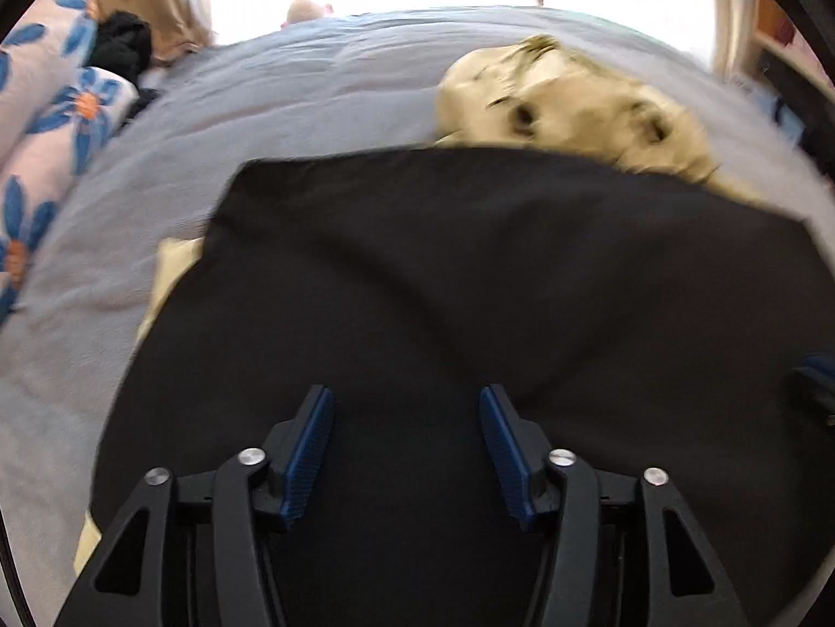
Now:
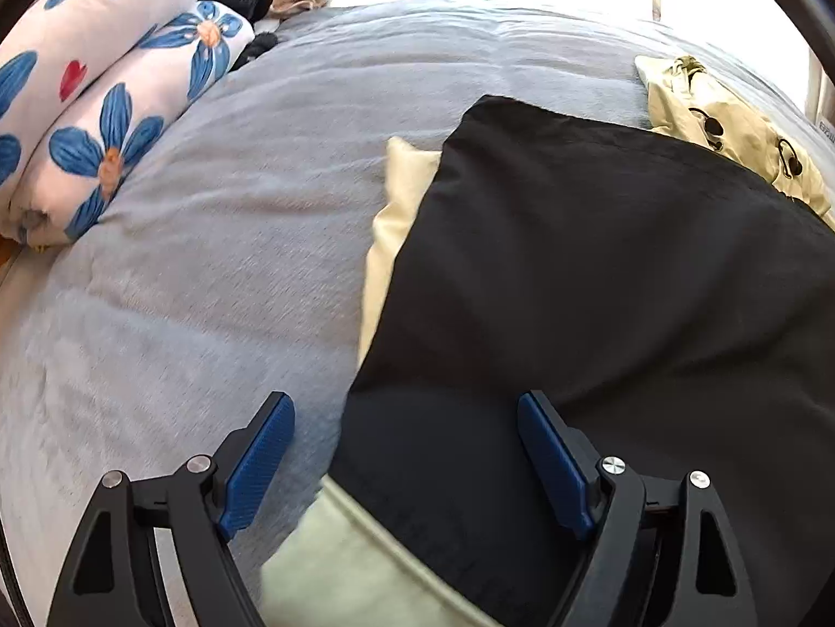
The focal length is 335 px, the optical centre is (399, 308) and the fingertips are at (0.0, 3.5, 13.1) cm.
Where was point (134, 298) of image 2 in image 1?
[35, 388]
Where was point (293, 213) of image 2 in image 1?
[116, 311]
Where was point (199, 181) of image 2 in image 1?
[71, 275]
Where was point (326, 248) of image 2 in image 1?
[128, 343]
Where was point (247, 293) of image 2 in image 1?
[90, 384]
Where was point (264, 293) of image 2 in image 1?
[96, 384]
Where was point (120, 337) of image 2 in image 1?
[30, 421]
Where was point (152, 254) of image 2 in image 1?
[43, 350]
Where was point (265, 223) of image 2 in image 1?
[99, 321]
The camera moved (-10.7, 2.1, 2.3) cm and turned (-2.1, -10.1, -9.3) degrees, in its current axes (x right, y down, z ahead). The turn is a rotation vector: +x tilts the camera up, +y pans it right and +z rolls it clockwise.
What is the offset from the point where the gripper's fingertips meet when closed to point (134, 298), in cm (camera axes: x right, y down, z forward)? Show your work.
In image 1: (35, 388)
Lens distortion: too large to triangulate
Depth by eye: about 17.7 cm
Right of the camera: about -18.3 cm
Down from the camera: about -0.7 cm
Offset = (right, down, depth) - fingertips = (-18.3, -0.7, 17.7) - (0.0, 3.5, 13.1) = (-18.3, -4.2, 4.6) cm
If I closed now, would that point be between the fingertips? no
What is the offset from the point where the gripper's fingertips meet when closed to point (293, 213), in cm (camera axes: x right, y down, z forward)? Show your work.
In image 1: (116, 311)
Lens distortion: too large to triangulate
Depth by eye: about 18.8 cm
Right of the camera: about -6.4 cm
Down from the camera: about -5.7 cm
Offset = (right, down, depth) - fingertips = (-6.4, -5.7, 18.8) - (0.0, 3.5, 13.1) = (-6.4, -9.2, 5.7) cm
If I closed now, would that point be between the fingertips? no
